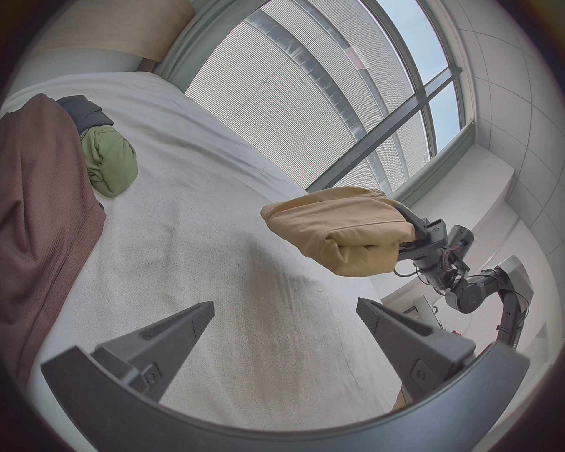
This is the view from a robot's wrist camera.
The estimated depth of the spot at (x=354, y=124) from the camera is 44 in.
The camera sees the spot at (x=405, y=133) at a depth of 45 in.
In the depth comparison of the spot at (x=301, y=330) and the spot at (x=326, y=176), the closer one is the spot at (x=301, y=330).
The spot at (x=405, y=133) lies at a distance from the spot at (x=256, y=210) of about 69 in.
